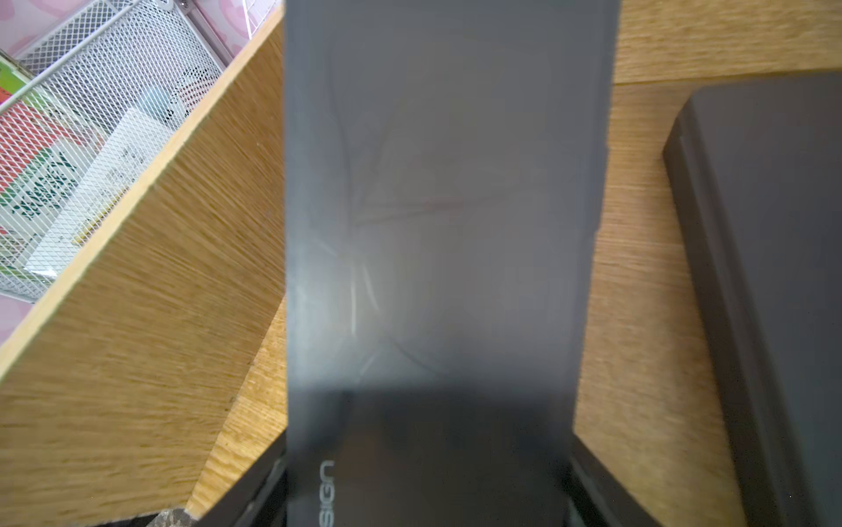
- Compute the distance along the gripper's forward axis from the finger tips to the black case at x=752, y=152.
(A) 9.2 inches
(B) 2.1 inches
(C) 4.4 inches
- B
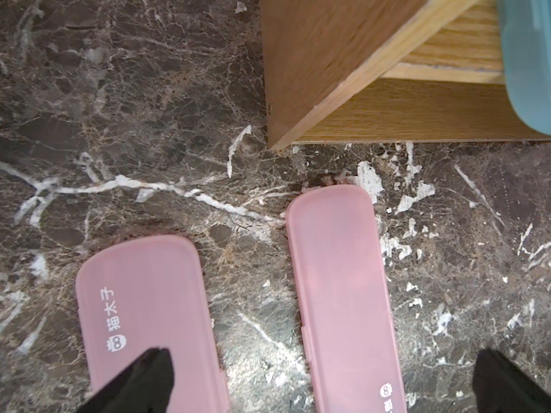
- Compute the distance along the gripper's forward axis from the finger tips to the pink case at x=339, y=277.
(A) 5.5 inches
(B) 12.0 inches
- A
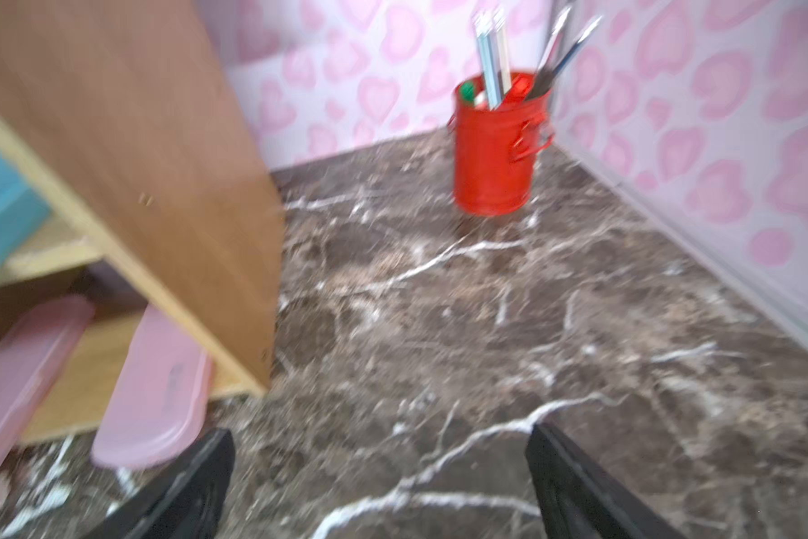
- Compute the distance along the gripper's forward axis from the finger tips to the pink case at x=157, y=408.
(A) 7.3 inches
(B) 13.4 inches
(C) 4.0 inches
- C
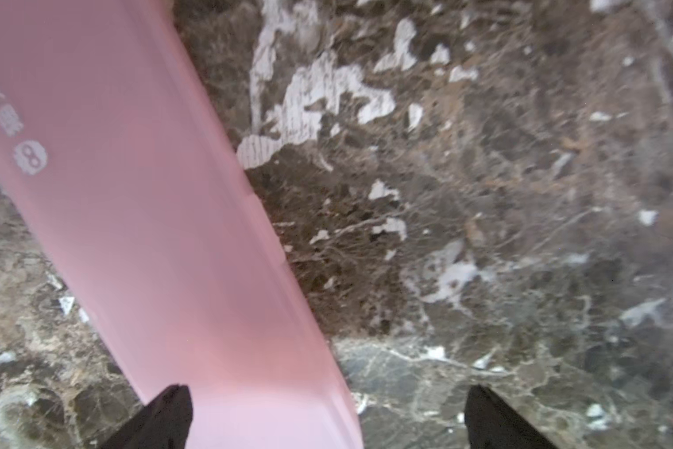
- Compute the distance along the gripper's forward axis from the finger tips to the pink case at x=57, y=59.
(A) 1.4 inches
(B) 2.4 inches
- B
